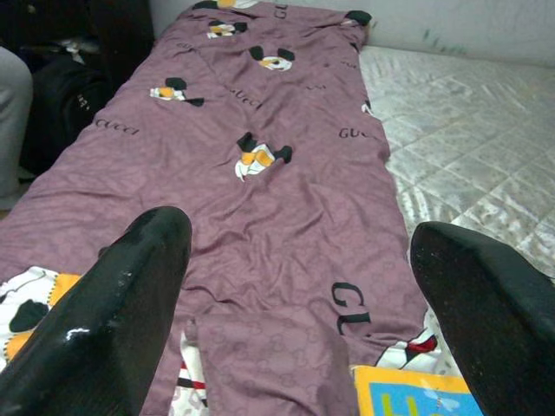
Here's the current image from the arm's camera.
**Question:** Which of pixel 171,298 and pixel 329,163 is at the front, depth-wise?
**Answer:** Looking at pixel 171,298 and pixel 329,163, what sits nearer the lens is pixel 171,298.

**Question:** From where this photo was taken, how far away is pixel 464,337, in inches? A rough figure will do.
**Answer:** Pixel 464,337 appears at a camera distance of 3 inches.

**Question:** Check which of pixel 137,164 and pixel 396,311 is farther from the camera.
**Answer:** Measured from the camera, the farther of pixel 137,164 and pixel 396,311 is pixel 137,164.

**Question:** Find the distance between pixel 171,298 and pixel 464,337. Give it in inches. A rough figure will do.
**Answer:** The vector from pixel 171,298 to pixel 464,337 has a length of 3 inches.

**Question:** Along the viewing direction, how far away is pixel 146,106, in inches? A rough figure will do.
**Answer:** Seen from the camera, pixel 146,106 lies at a depth of 29 inches.

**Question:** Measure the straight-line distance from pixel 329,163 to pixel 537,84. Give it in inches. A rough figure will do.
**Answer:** The distance from pixel 329,163 to pixel 537,84 is 35 inches.

